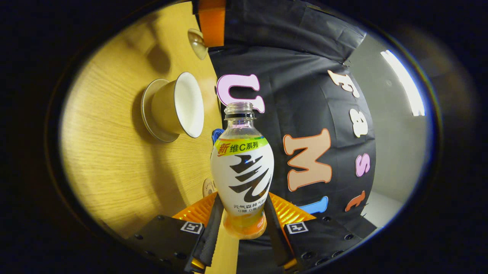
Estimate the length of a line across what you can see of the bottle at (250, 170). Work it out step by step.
Actual size ≈ 5.3 cm
Endpoints: (211, 170), (273, 170)
Size in pixels = 273 - 211 = 62 px
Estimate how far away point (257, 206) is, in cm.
10.1
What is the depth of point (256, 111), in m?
0.69
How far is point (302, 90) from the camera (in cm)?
65.6
